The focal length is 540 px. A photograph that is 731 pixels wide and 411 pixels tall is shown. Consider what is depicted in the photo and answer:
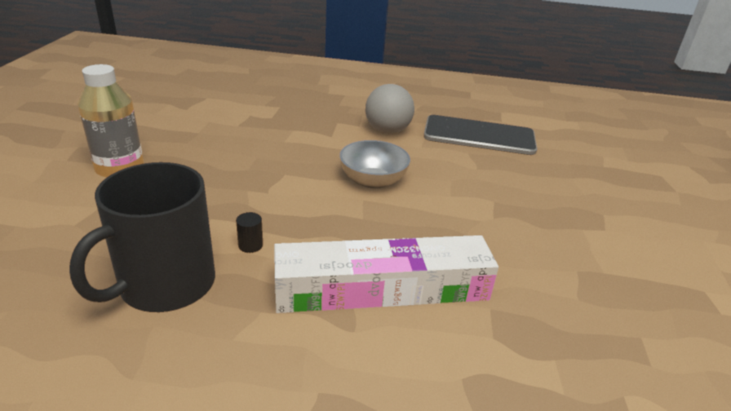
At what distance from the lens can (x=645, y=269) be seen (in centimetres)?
52.7

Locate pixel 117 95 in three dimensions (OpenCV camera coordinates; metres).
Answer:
(-0.262, -0.116, 0.566)

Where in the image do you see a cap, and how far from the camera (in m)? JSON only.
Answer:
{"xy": [250, 232], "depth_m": 0.495}

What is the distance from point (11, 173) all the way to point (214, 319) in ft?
1.111

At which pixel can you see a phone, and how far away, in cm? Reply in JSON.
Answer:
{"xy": [480, 134], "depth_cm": 73.4}

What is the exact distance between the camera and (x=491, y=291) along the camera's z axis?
1.538 feet

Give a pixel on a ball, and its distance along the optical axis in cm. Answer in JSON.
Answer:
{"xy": [389, 108], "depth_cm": 69.1}

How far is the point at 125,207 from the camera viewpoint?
1.477 ft

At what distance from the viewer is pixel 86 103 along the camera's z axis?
55.6 cm

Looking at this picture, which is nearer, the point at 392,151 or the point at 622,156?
the point at 392,151

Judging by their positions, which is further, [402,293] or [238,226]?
[238,226]

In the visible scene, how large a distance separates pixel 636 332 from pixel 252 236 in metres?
0.348

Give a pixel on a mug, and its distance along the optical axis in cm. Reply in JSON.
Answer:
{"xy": [151, 245], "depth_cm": 40.0}

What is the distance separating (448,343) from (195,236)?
0.219 metres

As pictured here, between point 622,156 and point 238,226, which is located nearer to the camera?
point 238,226

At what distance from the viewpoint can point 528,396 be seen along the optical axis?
1.292 feet

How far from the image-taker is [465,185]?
0.636 m

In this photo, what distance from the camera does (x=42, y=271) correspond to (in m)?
0.470

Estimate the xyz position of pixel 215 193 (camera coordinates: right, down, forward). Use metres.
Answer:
(-0.165, -0.013, 0.588)

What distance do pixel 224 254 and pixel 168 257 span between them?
0.311ft

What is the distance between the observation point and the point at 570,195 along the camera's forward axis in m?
0.634
